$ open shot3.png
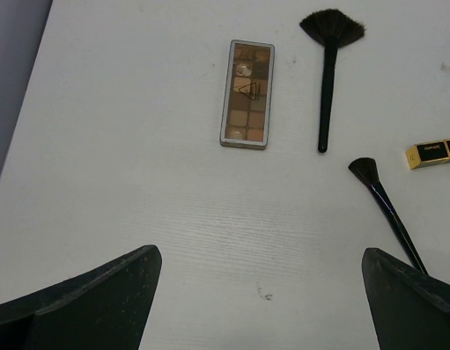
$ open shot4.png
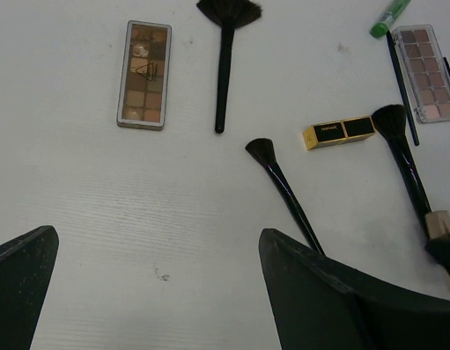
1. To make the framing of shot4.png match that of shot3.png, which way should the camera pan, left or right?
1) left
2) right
1) left
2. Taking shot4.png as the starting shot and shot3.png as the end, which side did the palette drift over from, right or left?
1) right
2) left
2) left
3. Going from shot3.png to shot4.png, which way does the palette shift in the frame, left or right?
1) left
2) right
1) left
